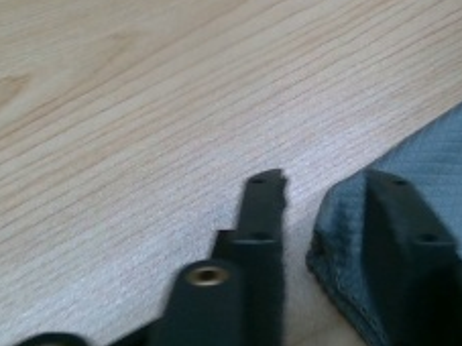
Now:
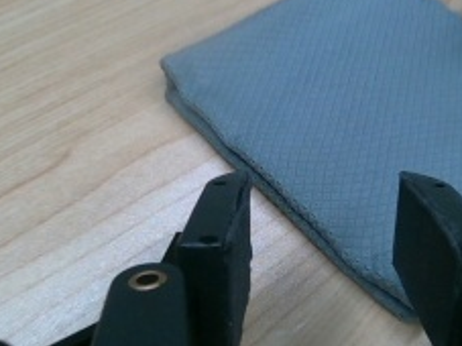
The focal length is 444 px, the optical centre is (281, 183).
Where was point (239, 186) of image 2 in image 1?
on the gripper
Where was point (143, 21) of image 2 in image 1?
[269, 123]
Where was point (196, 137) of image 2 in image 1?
[347, 329]
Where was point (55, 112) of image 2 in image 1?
[158, 272]
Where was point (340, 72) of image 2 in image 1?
out of view
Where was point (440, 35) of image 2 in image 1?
out of view
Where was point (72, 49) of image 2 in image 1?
[179, 165]
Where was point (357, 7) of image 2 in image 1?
out of view
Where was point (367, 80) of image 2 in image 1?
out of view
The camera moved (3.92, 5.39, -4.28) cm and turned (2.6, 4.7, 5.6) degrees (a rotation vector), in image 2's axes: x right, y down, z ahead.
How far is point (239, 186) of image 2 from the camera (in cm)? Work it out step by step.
Same point in image 1: it moves with the camera, so can't triangulate
Estimated depth: about 9.3 cm
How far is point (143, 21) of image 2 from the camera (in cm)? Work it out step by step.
Same point in image 1: (269, 123)
Lens distortion: small
Corrected for the turn = (269, 123) rotated by (-2.6, -4.7, -5.6) degrees = (228, 146)
Parallax in y = 146 - 21 = 125 px
Pixels from centre = 146 - 183 = -37 px
Depth = (focal length * move down - pixels from centre * move ahead) / parallax = (444 * 5.39 - (-37) * (-4.28)) / 125 = (2393.16 - 158.36) / 125 = 2234.8 / 125 = 17.9 cm
